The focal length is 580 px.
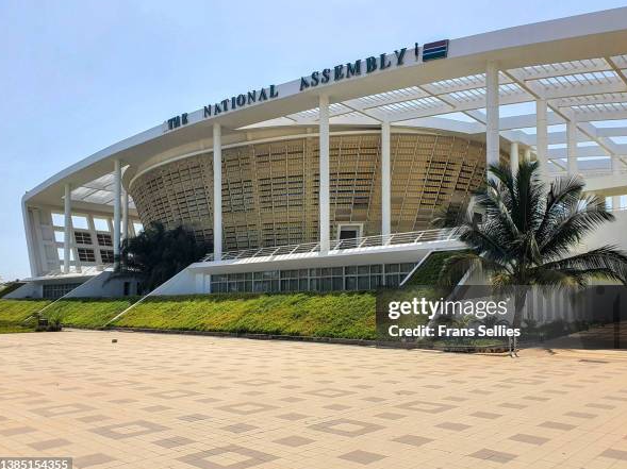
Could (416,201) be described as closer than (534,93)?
No

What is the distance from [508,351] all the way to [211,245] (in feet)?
91.6

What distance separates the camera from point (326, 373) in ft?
43.7

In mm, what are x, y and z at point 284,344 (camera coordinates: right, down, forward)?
(-1067, 4073, 21609)

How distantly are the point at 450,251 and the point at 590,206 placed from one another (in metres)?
5.82

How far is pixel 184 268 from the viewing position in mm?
37237

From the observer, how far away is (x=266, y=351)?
18847 mm

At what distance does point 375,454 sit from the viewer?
6.50m

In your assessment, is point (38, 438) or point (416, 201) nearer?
point (38, 438)

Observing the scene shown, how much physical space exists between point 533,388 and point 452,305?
8.72m

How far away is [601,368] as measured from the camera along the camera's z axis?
556 inches

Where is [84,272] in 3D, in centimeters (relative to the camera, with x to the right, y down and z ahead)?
(-2016, 338, 5137)

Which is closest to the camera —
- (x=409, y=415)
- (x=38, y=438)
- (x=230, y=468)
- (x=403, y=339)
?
(x=230, y=468)

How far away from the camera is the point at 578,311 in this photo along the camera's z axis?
2466 cm

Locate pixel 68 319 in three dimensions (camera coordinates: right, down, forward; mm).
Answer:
(-15124, 5261, 36026)

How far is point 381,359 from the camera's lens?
1603cm

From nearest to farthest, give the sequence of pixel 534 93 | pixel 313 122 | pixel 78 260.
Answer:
pixel 534 93
pixel 313 122
pixel 78 260

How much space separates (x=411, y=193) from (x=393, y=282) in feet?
41.7

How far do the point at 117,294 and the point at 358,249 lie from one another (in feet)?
83.2

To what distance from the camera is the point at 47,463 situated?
20.1 ft

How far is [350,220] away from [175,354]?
896 inches

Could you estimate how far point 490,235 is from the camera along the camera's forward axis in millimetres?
19135
